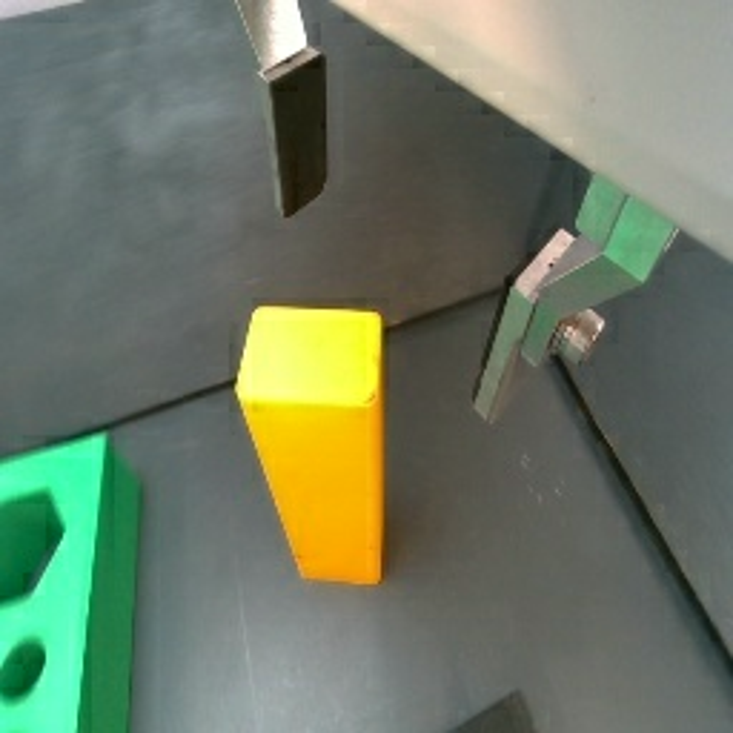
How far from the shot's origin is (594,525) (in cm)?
27.9

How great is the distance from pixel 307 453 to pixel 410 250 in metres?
0.204

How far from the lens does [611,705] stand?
23.5 cm

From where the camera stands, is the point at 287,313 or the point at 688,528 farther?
the point at 688,528

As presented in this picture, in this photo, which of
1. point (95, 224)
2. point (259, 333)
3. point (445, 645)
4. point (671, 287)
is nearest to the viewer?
point (259, 333)

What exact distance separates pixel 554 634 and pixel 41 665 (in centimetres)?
27.9

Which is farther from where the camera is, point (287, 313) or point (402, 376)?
point (402, 376)

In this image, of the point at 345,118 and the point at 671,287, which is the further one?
the point at 345,118

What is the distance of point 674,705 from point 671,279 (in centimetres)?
18.3

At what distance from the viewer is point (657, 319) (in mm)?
282

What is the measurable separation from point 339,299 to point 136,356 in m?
0.151

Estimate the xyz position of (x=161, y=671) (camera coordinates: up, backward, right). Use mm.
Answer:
(-130, -254, -112)

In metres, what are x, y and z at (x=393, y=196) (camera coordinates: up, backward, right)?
(0.097, -0.335, 0.027)

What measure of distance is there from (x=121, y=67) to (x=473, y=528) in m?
0.322

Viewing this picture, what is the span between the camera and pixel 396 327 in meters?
0.361

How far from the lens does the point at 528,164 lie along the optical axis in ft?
1.139

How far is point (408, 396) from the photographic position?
1.085ft

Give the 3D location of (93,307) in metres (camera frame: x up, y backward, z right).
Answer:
(0.033, -0.312, -0.186)

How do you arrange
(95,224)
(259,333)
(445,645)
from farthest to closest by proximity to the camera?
(95,224)
(445,645)
(259,333)

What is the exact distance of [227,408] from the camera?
33.4cm

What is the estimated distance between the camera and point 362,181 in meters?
0.330

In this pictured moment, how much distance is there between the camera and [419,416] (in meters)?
0.322

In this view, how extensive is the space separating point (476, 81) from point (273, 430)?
117 millimetres
